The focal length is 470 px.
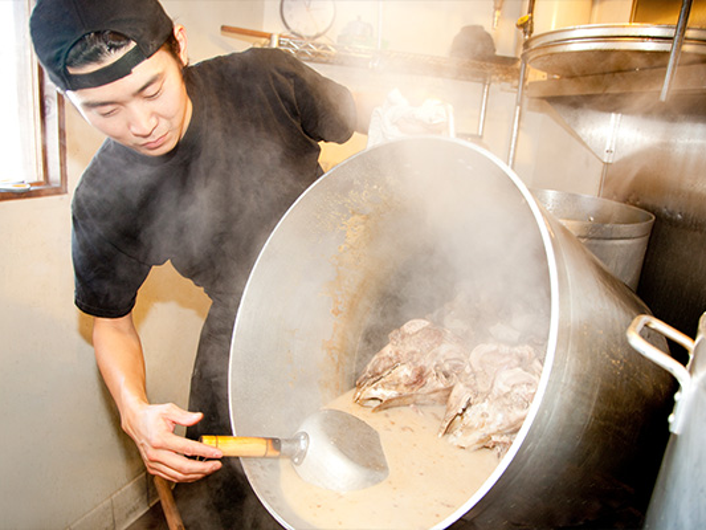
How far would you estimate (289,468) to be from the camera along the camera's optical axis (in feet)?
3.56

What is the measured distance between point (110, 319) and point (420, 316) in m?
0.90

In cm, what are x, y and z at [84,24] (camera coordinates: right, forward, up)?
(-54, 96, 49)

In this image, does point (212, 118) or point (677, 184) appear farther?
point (677, 184)

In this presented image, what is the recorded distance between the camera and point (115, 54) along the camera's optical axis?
3.21 feet

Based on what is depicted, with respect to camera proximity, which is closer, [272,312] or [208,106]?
[272,312]

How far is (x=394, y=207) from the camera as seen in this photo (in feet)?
3.97

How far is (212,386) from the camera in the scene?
1609 millimetres

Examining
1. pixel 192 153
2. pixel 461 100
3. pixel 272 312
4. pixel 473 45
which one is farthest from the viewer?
pixel 461 100

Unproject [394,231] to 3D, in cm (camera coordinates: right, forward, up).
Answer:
(12, 130, 9)

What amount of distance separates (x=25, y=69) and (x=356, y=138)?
1808 millimetres

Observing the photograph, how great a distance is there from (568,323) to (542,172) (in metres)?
2.68

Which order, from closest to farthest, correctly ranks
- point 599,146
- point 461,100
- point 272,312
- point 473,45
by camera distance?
point 272,312 → point 599,146 → point 473,45 → point 461,100

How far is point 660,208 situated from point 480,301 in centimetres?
99

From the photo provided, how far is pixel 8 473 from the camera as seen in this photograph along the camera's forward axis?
1.58 m

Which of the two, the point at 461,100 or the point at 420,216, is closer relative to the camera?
the point at 420,216

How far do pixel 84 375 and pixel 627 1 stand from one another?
284cm

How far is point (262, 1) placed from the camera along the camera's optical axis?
2.77 meters

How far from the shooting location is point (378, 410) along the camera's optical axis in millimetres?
1256

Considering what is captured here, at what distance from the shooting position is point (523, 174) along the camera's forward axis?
130 inches

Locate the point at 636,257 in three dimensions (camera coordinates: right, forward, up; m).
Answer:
(0.82, 1.34, 0.02)

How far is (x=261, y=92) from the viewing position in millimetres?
1425

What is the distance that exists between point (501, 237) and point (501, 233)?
2cm
